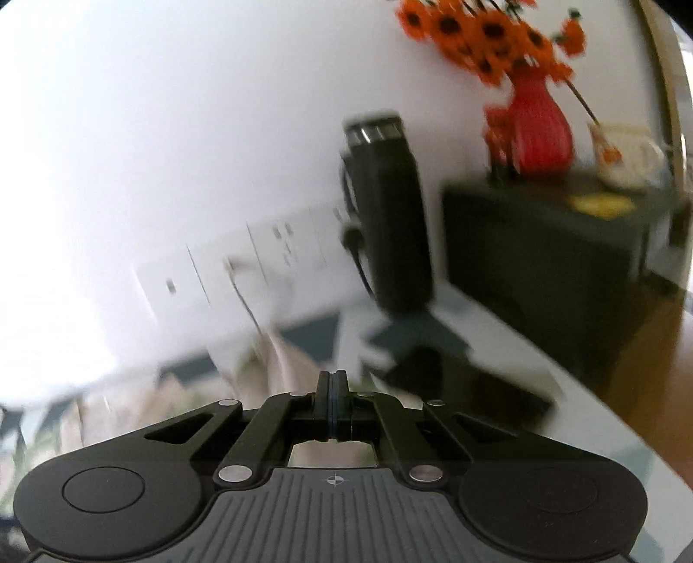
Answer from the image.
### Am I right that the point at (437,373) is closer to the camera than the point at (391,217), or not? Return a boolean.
True

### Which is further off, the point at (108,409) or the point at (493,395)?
The point at (108,409).

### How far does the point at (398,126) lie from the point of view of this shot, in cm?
33.0 centimeters.

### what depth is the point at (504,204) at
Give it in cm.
32.0 centimeters.

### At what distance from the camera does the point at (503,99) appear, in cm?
42.0 centimeters.

